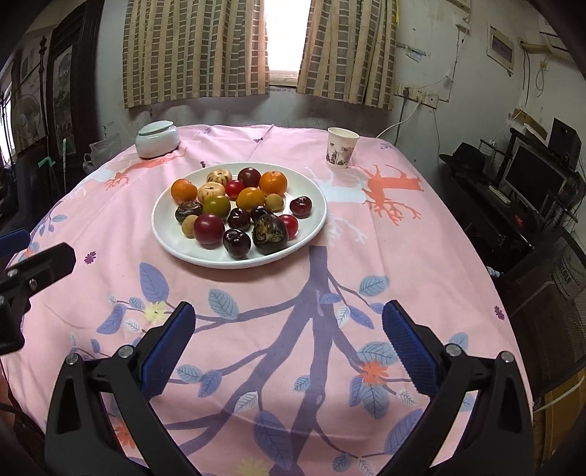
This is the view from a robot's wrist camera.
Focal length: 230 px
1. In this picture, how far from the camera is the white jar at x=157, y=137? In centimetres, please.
48.7
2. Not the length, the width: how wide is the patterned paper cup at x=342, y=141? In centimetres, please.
5.9
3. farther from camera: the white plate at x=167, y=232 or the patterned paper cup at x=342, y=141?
patterned paper cup
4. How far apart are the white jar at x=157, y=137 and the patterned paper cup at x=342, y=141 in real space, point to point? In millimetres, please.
477
